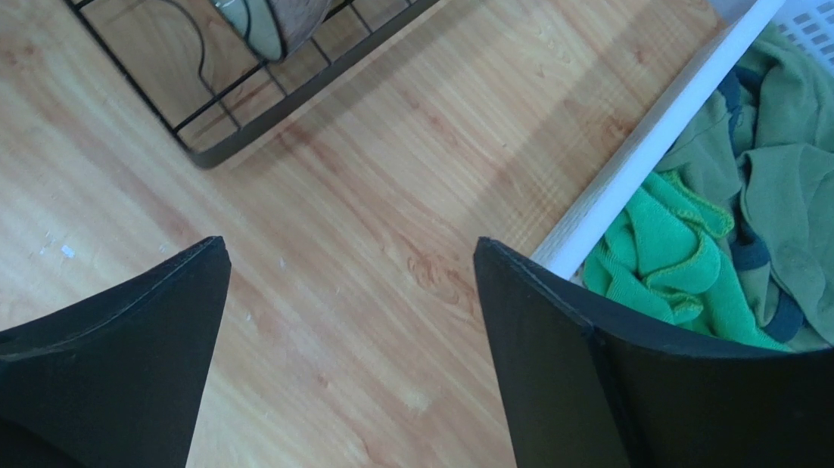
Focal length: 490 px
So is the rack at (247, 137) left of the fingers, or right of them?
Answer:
Left
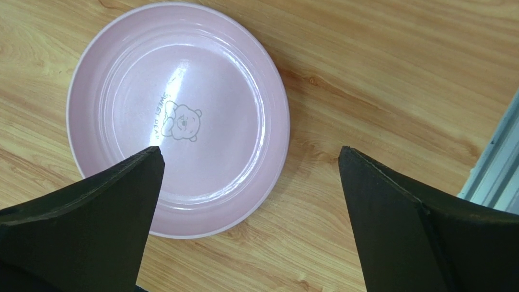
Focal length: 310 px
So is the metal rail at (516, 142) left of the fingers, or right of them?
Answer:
Right
